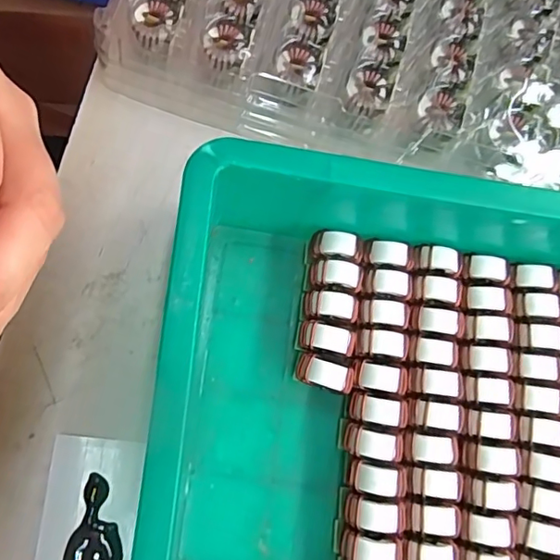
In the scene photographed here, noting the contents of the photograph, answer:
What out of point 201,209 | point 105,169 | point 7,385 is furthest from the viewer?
point 105,169

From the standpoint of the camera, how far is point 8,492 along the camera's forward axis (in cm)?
25.4

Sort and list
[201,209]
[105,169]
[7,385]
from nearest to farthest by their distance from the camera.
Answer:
[201,209] < [7,385] < [105,169]

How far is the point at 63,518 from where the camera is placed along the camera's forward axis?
0.257m

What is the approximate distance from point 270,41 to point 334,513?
24.2 centimetres

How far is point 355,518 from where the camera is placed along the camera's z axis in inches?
10.28

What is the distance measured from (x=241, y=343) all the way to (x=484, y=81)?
7.69 inches

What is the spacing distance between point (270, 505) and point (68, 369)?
0.120 meters

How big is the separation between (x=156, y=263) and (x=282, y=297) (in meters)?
0.070

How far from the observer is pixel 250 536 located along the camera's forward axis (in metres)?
0.272

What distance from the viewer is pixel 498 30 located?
1.026 ft

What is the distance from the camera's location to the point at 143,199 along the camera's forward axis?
29.2 cm

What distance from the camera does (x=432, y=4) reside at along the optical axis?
1.012 feet

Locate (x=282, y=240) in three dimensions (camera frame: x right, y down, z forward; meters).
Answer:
(0.000, -0.023, 0.295)

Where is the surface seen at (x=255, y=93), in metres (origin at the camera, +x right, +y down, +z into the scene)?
(-0.014, -0.098, 0.275)

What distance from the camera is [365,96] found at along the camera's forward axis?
292mm

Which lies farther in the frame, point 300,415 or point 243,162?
point 300,415

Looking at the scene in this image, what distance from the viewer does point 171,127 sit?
30.2 centimetres

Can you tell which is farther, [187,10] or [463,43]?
[463,43]

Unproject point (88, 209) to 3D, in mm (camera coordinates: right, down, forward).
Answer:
(-106, -39, 282)

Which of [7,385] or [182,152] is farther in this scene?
[182,152]

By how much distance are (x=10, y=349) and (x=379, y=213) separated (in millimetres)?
193

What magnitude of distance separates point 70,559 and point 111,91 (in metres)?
0.242
